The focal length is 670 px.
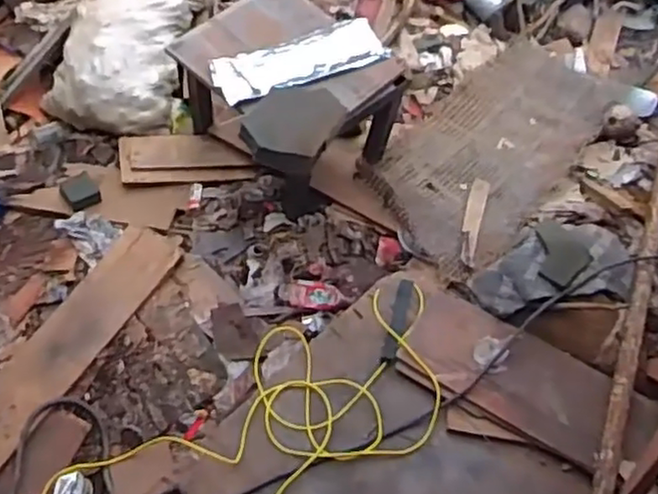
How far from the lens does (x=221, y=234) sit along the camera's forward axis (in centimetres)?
195.4

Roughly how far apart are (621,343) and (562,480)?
39.7 centimetres

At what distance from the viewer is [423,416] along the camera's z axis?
5.356ft

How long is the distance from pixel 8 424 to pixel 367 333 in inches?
36.46

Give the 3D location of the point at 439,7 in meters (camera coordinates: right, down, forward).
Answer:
(0.400, -0.873, 2.536)

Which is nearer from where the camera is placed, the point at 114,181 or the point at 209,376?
the point at 209,376

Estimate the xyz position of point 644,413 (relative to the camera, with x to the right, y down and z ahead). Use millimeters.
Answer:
(818, 434, 1760)

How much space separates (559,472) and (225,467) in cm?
80.3

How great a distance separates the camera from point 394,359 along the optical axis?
1.709 metres

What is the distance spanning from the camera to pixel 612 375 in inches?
68.11

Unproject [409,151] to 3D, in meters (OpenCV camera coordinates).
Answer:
(0.248, -0.295, 2.134)

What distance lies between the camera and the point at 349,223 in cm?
197.0

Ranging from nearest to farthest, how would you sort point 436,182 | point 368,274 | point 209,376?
point 209,376 < point 368,274 < point 436,182

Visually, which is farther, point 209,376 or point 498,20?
point 498,20

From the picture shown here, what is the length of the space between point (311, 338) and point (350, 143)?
70.2 cm

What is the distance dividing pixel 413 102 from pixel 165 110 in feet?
2.746

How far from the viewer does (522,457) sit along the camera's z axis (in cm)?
163.1

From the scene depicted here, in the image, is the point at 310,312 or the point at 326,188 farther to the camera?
the point at 326,188

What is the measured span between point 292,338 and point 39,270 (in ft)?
2.441

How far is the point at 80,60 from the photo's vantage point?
2016 millimetres

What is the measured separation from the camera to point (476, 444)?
1654 mm

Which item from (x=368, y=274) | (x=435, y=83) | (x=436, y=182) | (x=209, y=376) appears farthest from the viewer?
(x=435, y=83)

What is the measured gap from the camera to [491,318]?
1821mm
